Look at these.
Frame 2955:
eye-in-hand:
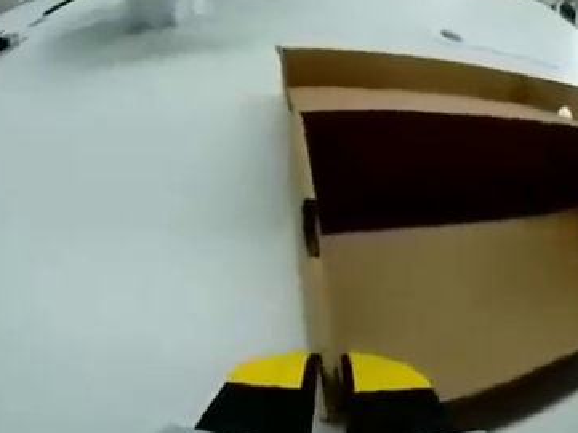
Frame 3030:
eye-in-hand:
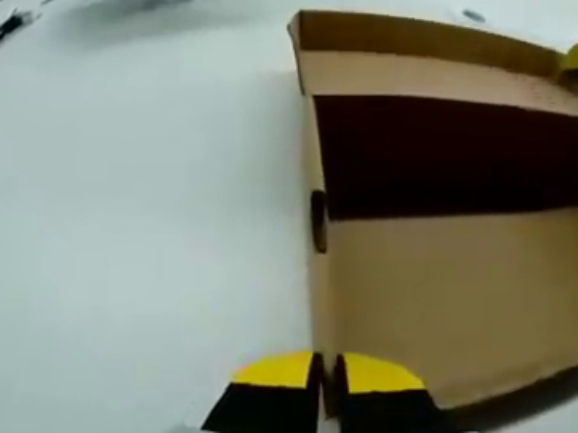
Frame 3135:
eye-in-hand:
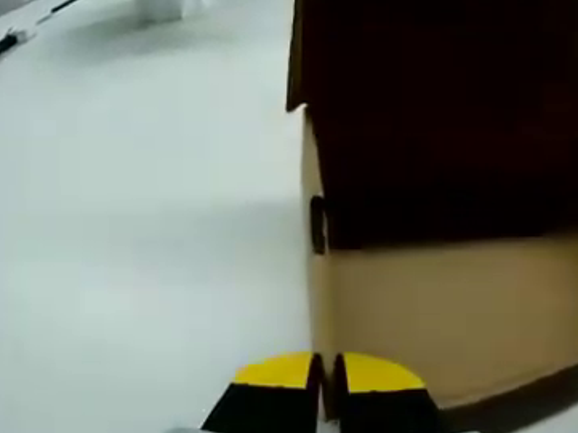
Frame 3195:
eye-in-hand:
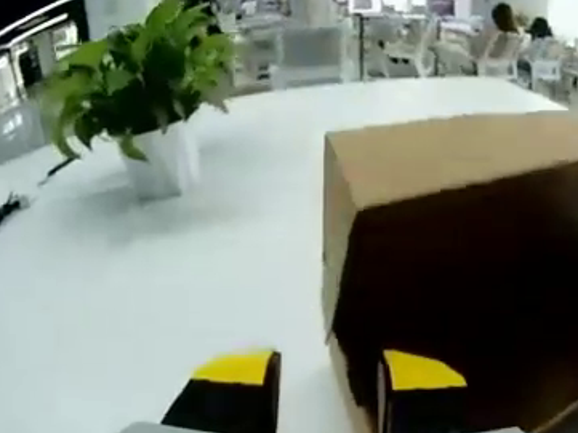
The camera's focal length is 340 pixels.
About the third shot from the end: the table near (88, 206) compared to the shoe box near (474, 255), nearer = shoe box
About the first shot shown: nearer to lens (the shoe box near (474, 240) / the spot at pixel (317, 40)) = shoe box near (474, 240)
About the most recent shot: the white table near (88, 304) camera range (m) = 0.391
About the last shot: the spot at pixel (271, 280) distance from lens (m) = 0.399
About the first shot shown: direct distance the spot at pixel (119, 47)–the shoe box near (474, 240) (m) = 0.527
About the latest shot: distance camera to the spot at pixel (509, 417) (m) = 0.208
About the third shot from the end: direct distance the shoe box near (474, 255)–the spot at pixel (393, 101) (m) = 0.118
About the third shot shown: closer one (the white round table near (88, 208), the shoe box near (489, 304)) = shoe box
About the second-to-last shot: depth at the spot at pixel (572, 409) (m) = 0.146
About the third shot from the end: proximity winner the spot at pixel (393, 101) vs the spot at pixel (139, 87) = spot at pixel (393, 101)
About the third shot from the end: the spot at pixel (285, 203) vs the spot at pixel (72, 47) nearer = spot at pixel (285, 203)
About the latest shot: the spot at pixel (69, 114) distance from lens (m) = 0.430
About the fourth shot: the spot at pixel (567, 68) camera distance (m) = 2.916
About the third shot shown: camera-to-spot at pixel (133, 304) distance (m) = 0.212
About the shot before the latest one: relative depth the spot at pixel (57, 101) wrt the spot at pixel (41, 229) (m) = 0.107
